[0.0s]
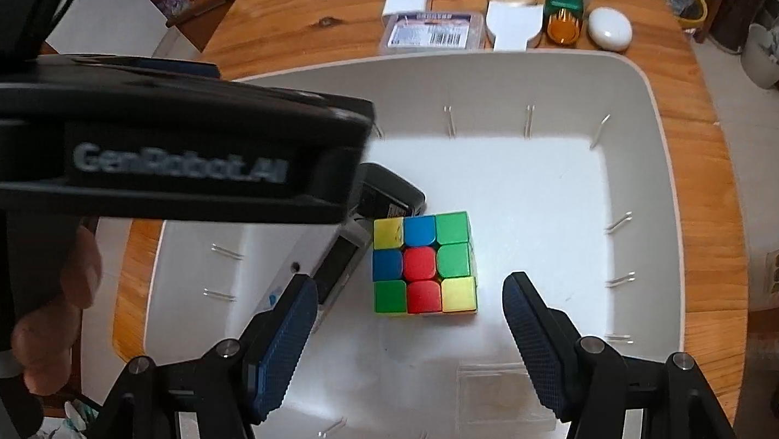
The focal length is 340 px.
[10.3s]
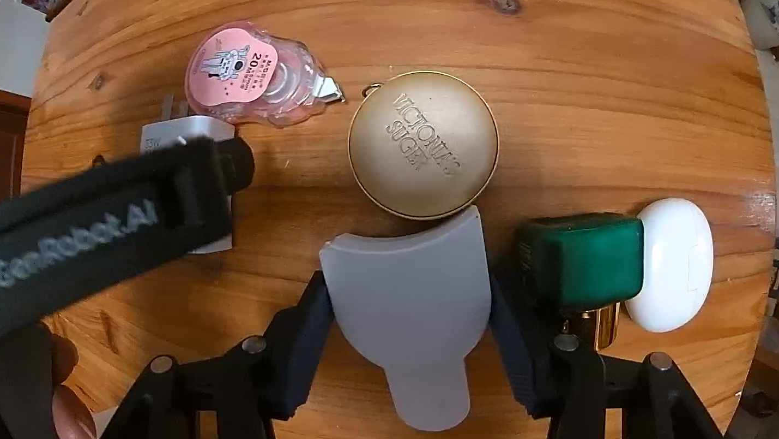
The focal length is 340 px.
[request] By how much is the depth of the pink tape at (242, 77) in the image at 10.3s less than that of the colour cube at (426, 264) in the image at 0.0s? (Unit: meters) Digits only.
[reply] 0.054
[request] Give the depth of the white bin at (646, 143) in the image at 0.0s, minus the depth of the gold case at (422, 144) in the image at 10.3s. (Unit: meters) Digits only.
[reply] 0.044
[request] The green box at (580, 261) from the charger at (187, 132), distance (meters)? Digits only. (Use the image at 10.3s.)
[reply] 0.144
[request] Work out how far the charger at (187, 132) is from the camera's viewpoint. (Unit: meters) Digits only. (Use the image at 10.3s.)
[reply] 0.110
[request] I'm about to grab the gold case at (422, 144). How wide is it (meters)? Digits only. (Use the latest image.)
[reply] 0.051
